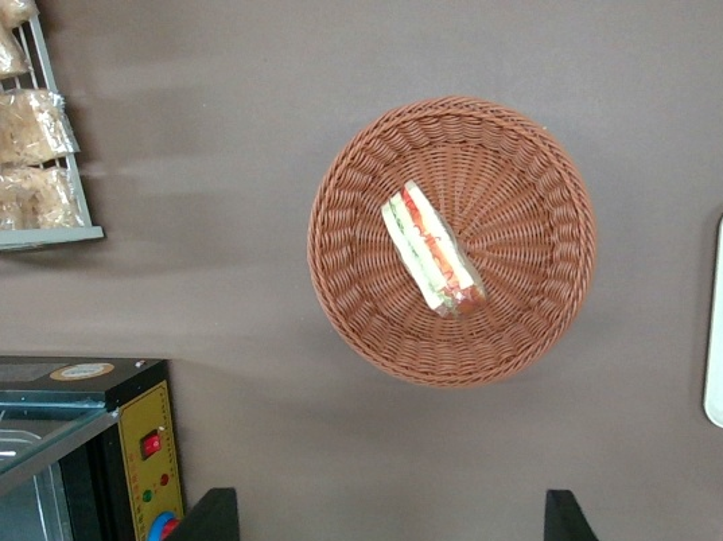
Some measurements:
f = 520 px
Is the sandwich at x=431, y=250 to the left of the robot's fingers?
a. Yes
b. No
b
In the frame, is the basket at x=352, y=310 right or left of the jaws?
a. right
b. left
b
